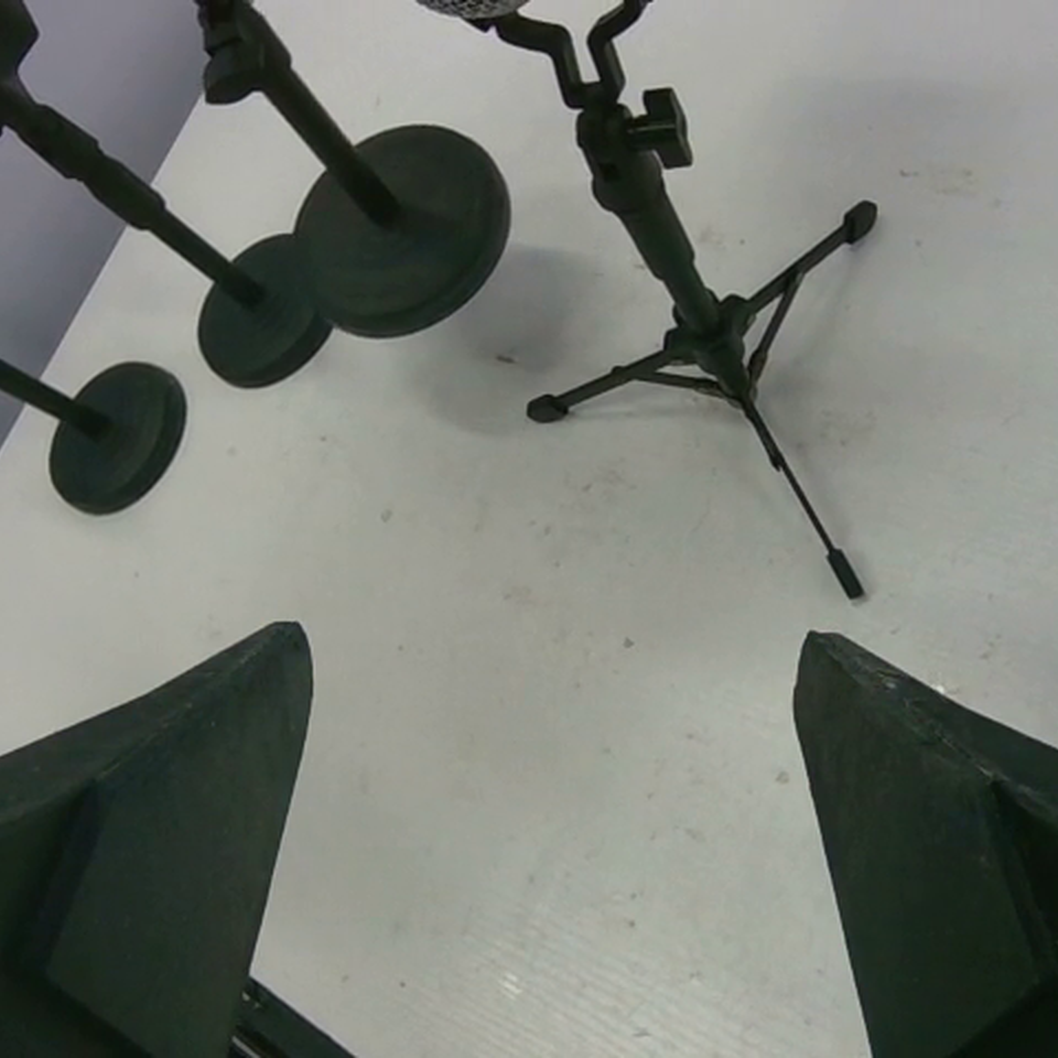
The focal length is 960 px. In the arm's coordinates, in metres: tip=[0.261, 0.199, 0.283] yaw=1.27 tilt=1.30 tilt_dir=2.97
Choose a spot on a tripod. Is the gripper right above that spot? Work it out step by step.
Tripod: at (633, 144)
Spot straight below the gripper: (846, 817)
Error right in the picture ≈ -0.016 m
Error up in the picture ≈ 0.191 m
Picture right, in the arm's axes = (cos(yaw), sin(yaw)) = (cos(1.27), sin(1.27)) = (0.296, 0.955)
Picture up, in the arm's axes = (-sin(yaw), cos(yaw)) = (-0.955, 0.296)
Move = error right × picture right + error up × picture up = -0.016 × (0.296, 0.955) + 0.191 × (-0.955, 0.296) = (-0.187, 0.041) m
Goal = tip + move = (0.261, 0.199) + (-0.187, 0.041) = (0.074, 0.240) m
Length of the move = √((-0.187)² + 0.041²) = 0.191 m
Lined up (within 0.02 m)? 0.191 ≥ 0.02, so no
